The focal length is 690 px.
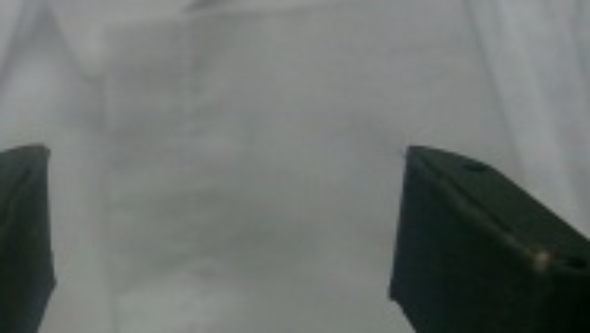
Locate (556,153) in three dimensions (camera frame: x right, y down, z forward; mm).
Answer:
(55, -3, 163)

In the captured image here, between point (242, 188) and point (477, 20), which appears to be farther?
point (477, 20)

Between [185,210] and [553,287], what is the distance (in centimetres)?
7.1

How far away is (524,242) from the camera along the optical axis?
79mm

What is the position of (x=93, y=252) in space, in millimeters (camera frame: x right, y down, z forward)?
(-39, 17, 128)

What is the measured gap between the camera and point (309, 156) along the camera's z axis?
0.140 meters

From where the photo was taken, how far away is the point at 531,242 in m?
0.079

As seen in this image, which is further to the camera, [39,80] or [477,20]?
[477,20]

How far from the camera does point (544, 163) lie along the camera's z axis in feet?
0.526

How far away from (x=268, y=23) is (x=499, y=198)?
80 millimetres

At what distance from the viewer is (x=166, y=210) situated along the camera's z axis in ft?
0.423

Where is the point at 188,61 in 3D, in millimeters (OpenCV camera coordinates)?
(-22, -22, 143)

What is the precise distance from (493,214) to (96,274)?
0.078 metres

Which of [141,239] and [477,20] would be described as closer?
[141,239]

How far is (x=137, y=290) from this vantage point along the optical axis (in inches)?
5.16

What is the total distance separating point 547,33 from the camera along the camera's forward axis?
0.572 feet

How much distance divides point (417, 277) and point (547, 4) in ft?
0.344

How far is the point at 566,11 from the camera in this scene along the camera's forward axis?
17.8 cm

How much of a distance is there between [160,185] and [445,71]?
7.0cm

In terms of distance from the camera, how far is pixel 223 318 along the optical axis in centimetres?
12.1

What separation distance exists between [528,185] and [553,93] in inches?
1.03
